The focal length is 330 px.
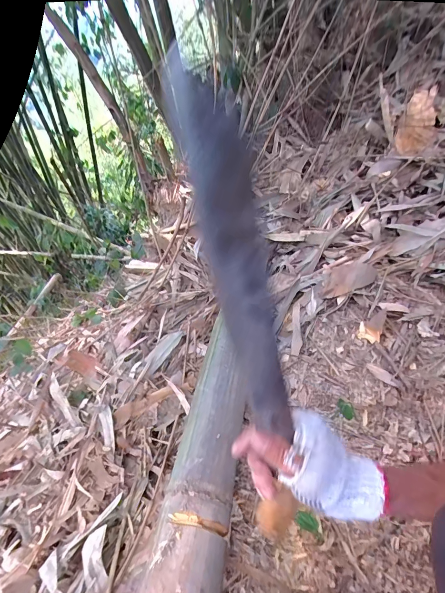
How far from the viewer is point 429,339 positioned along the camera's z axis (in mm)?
706

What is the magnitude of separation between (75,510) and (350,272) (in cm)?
84.0

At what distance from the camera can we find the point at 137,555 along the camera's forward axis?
0.584 meters

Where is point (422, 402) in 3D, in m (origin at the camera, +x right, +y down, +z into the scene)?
(0.385, 0.204, 0.632)

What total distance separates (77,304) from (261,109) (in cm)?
143.8

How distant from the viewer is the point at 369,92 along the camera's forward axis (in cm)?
154.0

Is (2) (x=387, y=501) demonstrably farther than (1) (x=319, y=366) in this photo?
No

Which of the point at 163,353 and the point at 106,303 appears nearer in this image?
the point at 163,353

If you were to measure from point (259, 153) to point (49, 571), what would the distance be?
1932 millimetres

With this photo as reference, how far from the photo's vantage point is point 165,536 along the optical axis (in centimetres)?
45.9

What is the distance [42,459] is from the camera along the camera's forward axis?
735mm

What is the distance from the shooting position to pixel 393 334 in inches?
29.79

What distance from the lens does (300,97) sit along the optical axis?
65.85 inches

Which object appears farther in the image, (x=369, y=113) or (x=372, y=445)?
(x=369, y=113)

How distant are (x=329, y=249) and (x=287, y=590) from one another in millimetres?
894

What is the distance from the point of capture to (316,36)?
75.04 inches

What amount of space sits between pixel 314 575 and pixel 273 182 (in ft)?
5.376

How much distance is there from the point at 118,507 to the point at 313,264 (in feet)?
2.753

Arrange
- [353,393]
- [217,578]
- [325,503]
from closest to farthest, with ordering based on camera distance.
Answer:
1. [325,503]
2. [217,578]
3. [353,393]

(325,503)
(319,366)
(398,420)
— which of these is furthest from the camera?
(319,366)

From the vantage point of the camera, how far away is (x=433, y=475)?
307mm

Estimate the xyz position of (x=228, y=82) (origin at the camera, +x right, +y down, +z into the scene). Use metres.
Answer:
(0.028, -0.994, 1.524)

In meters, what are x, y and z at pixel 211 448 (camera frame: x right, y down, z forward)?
(-0.018, 0.254, 0.547)
